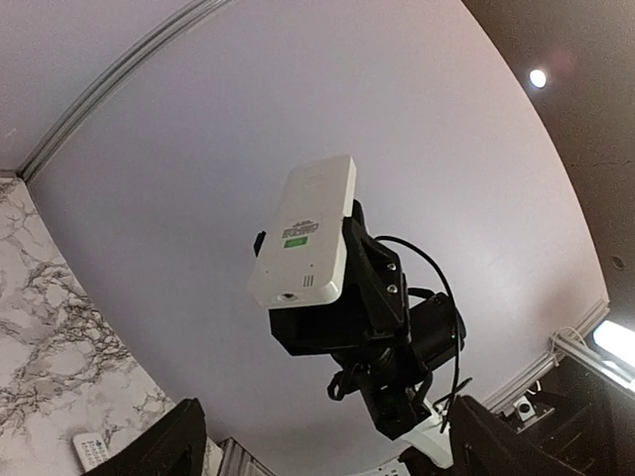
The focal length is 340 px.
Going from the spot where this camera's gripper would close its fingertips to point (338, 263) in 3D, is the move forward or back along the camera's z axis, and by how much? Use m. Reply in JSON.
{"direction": "forward", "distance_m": 0.090}

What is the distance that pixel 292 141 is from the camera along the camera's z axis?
554mm

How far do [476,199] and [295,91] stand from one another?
1.266 ft

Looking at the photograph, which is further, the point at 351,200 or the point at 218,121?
the point at 218,121

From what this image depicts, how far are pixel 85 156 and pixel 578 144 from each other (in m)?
2.30

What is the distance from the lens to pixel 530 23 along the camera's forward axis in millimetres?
1354

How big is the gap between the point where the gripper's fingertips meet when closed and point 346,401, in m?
0.60

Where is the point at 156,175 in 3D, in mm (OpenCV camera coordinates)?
(-302, -126, 546)

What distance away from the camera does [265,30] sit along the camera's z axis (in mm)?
521

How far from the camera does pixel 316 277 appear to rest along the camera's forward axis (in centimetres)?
17.6

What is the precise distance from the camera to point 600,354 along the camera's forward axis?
489 mm

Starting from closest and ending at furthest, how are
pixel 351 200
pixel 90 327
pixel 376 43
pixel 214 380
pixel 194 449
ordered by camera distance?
pixel 194 449, pixel 351 200, pixel 90 327, pixel 376 43, pixel 214 380

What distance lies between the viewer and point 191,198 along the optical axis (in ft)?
1.82

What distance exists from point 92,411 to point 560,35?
2.29 m

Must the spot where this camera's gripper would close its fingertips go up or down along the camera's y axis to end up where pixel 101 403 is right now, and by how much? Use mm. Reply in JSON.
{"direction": "down", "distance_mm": 193}

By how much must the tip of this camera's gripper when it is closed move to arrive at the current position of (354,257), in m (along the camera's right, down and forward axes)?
(0.018, -0.045, 0.113)

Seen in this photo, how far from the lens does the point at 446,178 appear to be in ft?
1.89

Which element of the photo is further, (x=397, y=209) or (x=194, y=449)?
(x=397, y=209)

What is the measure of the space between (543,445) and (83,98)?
112.3 centimetres

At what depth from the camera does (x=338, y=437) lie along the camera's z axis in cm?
64.2

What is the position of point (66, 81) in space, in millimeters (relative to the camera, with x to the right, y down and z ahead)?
(-450, -286, 420)

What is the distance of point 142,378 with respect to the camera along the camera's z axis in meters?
0.53

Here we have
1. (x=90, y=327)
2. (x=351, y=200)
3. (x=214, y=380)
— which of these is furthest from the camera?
(x=214, y=380)

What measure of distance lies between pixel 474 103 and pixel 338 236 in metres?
0.53

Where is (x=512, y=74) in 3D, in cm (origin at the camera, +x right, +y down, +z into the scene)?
(38.7, -34.9, 55.3)

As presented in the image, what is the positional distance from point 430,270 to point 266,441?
496mm

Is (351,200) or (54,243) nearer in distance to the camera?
(351,200)
